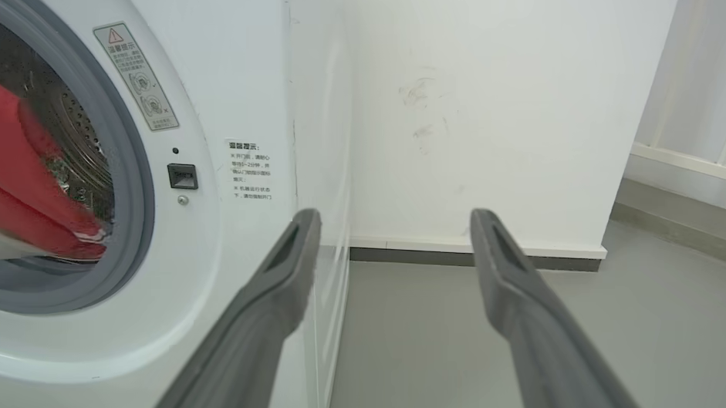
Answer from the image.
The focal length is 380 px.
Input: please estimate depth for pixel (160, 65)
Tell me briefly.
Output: Close to 29.5 cm.
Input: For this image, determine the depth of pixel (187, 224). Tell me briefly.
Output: 35.7 cm or so.
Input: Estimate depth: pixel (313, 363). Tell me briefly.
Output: I'd say 44.9 cm.
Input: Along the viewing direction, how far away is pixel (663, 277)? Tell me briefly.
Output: About 97.3 cm.
